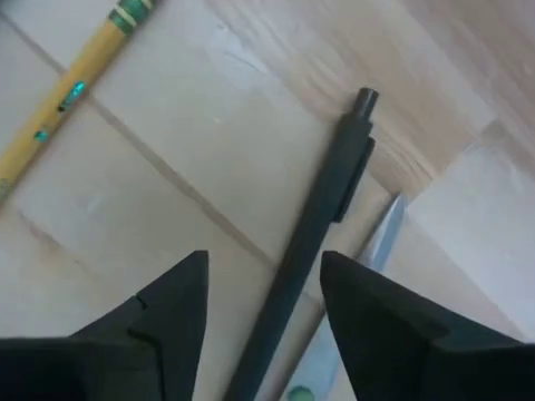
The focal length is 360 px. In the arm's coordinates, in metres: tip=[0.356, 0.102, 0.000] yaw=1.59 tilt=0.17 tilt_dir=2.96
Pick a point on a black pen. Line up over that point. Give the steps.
Black pen: pixel (312, 227)
Spot straight below the gripper: (258, 246)
Gap right in the picture ≈ 0.017 m
Gap up in the picture ≈ 0.007 m
Picture right, in the arm's axes = (cos(yaw), sin(yaw)) = (cos(1.59), sin(1.59)) = (-0.019, 1.000)
Picture up, in the arm's axes = (-sin(yaw), cos(yaw)) = (-1.000, -0.019)
Move = gap right * picture right + gap up * picture up = 0.017 * (-0.019, 1.000) + 0.007 * (-1.000, -0.019) = (-0.007, 0.017) m
Goal = tip + move = (0.356, 0.102) + (-0.007, 0.017) = (0.349, 0.119) m
Length of the move = sqrt((-0.007)^2 + 0.017^2) = 0.018 m
Lined up before moving (within 0.02 m)? 0.018 < 0.02, so yes
